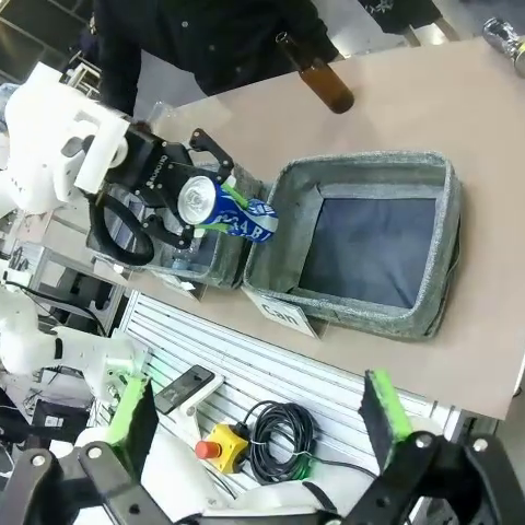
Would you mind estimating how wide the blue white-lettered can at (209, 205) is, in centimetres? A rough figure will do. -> 4 cm
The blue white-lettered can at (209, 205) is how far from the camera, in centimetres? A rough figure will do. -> 41 cm
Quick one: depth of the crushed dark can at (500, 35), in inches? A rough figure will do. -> 18 in
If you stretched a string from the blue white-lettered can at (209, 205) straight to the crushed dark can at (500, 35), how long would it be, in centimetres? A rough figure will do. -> 54 cm
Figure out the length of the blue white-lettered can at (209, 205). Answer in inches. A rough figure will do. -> 5 in
